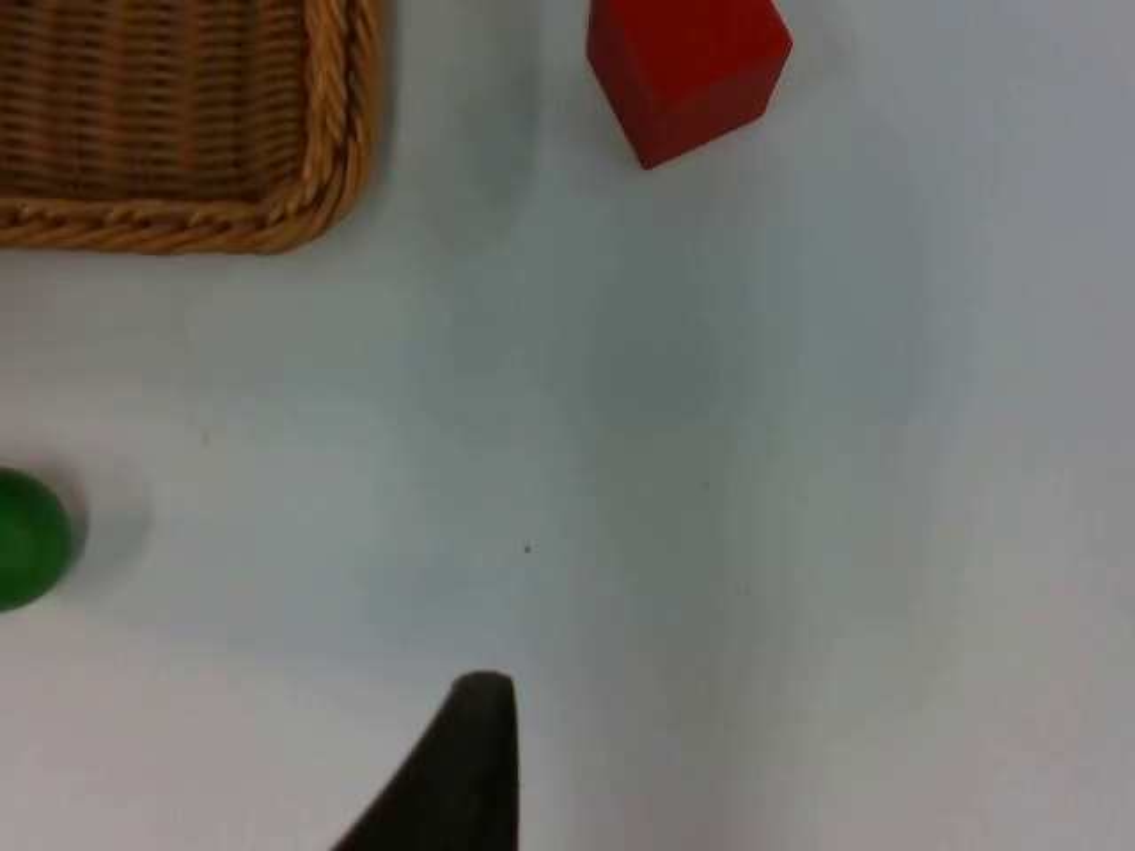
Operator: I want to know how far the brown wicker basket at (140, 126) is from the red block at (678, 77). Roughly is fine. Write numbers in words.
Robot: One hundred seventy-eight millimetres
